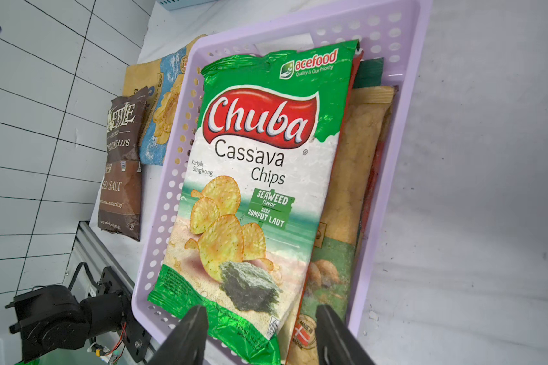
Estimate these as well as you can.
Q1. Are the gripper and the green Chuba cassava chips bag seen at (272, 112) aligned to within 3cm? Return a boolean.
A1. False

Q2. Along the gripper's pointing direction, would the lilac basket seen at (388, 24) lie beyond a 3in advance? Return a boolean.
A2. True

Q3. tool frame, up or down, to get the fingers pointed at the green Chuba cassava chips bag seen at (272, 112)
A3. The gripper should go up.

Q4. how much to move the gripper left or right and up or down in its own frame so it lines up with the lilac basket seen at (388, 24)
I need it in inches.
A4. You'd move 4.1in to the right and 4.9in up.

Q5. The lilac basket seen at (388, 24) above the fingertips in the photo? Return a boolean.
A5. True.

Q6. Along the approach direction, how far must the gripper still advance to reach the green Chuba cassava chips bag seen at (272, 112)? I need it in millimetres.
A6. About 168mm.

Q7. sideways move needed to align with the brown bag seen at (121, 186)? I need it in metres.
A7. Maybe 0.279m to the left.

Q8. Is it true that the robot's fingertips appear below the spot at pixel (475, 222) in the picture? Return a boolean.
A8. True.

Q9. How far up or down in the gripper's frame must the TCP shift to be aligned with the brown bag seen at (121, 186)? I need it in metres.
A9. The gripper should go 0.092m down.

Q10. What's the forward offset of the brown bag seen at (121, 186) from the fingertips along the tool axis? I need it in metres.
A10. Roughly 0.325m ahead of the tips.

